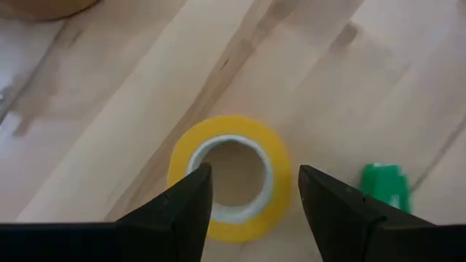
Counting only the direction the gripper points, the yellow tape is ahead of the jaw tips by 3.8 cm.
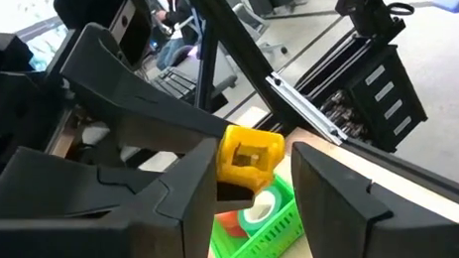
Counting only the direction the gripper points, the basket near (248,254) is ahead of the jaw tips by 17.8 cm.
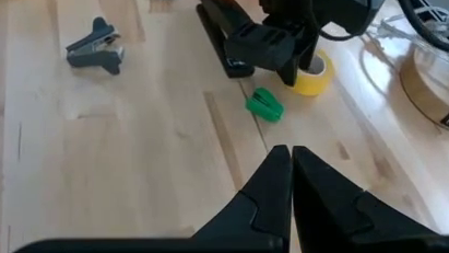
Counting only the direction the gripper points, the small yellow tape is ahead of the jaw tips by 28.5 cm.
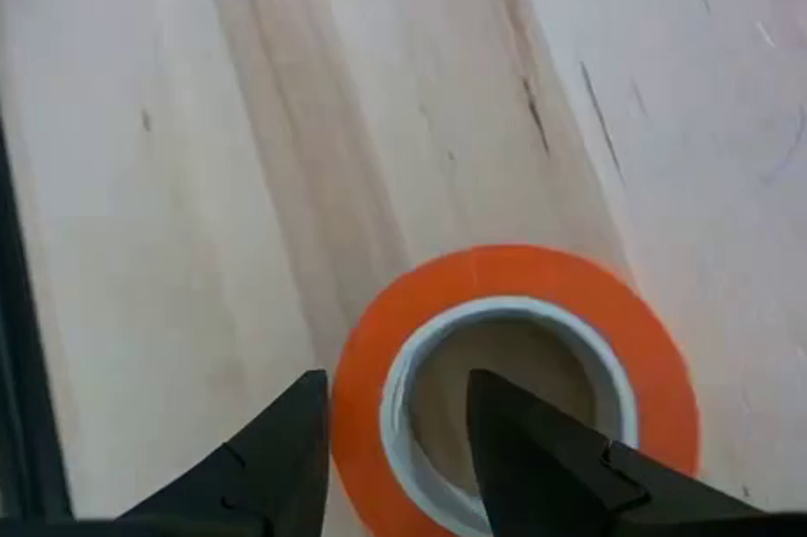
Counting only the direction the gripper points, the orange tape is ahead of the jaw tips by 0.6 cm.
